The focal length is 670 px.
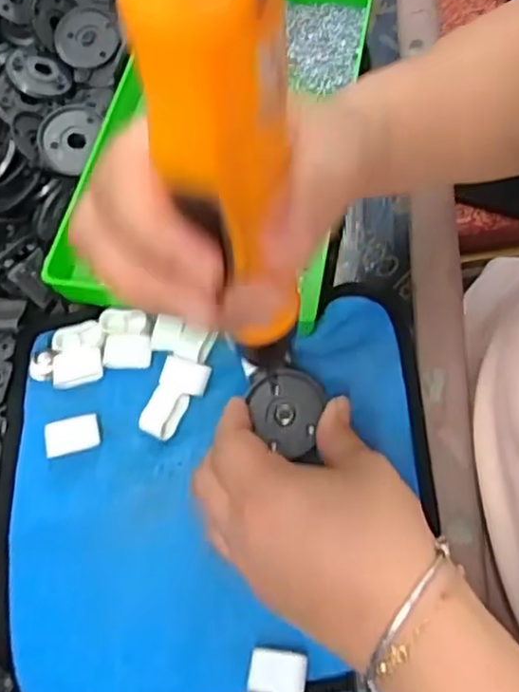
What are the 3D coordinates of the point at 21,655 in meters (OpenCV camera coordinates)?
(-0.104, 0.133, 0.360)

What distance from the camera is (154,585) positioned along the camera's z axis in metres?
0.361

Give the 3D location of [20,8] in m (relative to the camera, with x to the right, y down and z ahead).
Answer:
(-0.162, -0.229, 0.435)

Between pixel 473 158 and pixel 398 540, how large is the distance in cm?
17.3

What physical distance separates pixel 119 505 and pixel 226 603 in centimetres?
7.2

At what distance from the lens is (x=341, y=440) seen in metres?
0.328

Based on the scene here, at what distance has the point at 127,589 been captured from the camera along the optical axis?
363 mm

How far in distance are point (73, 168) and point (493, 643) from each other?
331mm

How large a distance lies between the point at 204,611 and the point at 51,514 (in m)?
0.091

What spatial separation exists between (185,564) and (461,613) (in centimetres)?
14.5

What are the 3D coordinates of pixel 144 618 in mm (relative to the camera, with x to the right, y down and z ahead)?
(-50, 120, 357)

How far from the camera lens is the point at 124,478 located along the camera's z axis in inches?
14.91

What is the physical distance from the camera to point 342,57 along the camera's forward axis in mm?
420

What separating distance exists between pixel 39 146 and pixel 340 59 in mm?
200

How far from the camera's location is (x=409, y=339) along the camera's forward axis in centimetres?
38.7

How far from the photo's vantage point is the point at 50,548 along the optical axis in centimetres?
37.4

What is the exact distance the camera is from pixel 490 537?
350mm

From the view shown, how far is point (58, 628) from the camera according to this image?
361 mm
